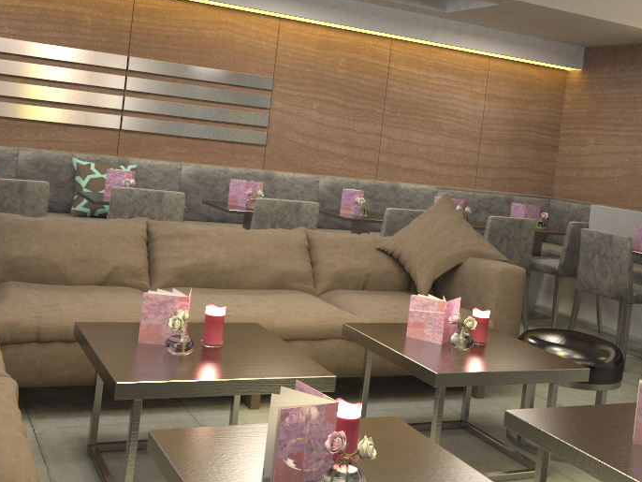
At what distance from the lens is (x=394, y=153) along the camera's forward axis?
6.57 meters

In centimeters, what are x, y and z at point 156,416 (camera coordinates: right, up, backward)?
(-62, -66, -323)

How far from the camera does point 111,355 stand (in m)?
2.50

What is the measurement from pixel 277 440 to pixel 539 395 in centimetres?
268

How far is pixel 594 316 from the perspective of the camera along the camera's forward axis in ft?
20.4

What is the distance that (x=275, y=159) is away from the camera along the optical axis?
20.1 ft

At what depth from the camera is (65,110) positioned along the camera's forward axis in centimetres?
541

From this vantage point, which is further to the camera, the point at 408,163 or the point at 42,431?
the point at 408,163

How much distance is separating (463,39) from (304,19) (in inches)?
52.9

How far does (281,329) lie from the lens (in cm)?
338

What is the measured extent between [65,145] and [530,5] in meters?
3.25

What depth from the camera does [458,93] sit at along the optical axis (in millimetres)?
6742

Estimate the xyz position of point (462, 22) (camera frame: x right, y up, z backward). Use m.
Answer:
(1.13, 1.73, -6.44)

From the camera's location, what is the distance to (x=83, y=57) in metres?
5.41

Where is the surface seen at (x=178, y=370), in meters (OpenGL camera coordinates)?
(-0.41, -0.36, -2.42)

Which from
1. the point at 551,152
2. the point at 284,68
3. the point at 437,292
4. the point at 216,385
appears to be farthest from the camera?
the point at 551,152

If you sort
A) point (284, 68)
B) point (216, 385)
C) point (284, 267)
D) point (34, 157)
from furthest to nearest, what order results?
point (284, 68), point (34, 157), point (284, 267), point (216, 385)

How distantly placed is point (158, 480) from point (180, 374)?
0.49 m

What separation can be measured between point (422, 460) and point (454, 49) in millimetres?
5191

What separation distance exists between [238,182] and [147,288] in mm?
1618

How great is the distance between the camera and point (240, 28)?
5.85m

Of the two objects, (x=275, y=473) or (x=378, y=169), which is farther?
(x=378, y=169)

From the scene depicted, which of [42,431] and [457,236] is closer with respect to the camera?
[42,431]
